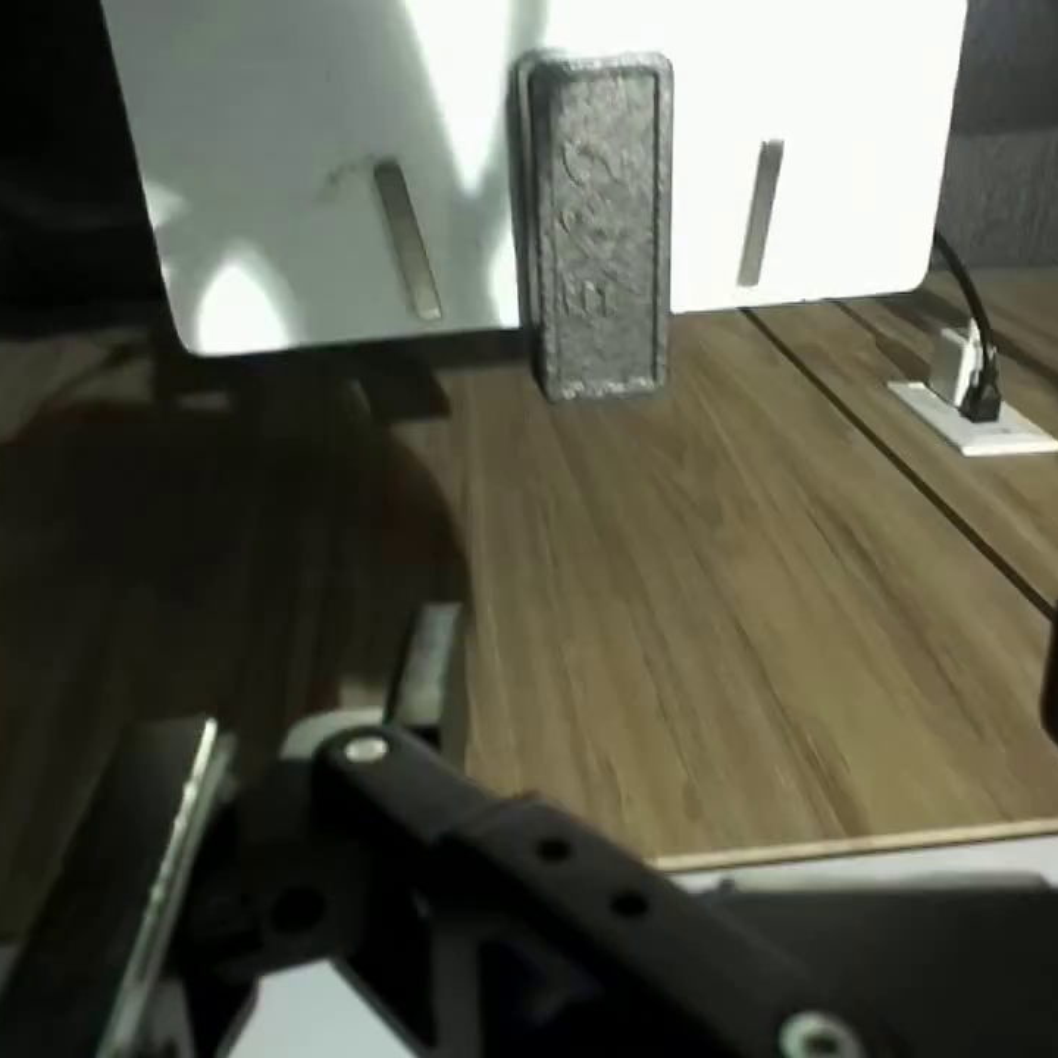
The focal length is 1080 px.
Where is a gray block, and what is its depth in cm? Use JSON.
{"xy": [598, 228], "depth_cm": 39.2}
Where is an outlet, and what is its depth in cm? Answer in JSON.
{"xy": [1011, 437], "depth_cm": 83.8}
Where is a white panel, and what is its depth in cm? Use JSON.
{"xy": [276, 163], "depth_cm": 39.0}
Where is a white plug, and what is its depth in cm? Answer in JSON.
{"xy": [951, 363], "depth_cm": 87.7}
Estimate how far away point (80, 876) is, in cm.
9.2
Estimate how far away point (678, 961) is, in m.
0.075
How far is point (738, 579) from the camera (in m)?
0.673
